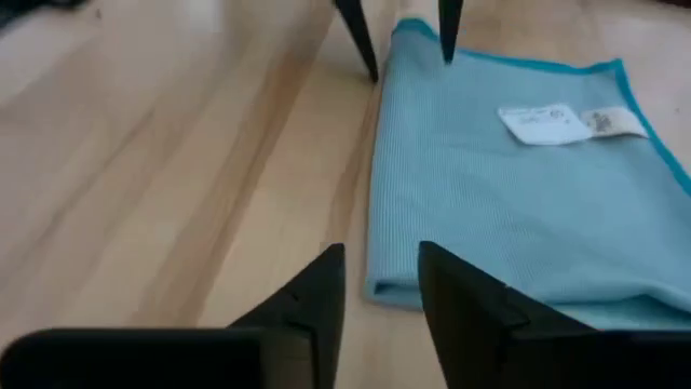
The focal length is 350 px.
If the image were flipped top to bottom before planning, on which side, right or left, would the small sewn tag at pixel (612, 120) appear? right
If the gripper's lateral error is its position minus the small sewn tag at pixel (612, 120)'s, with leftward positive in the camera view, is that error positive or negative? positive
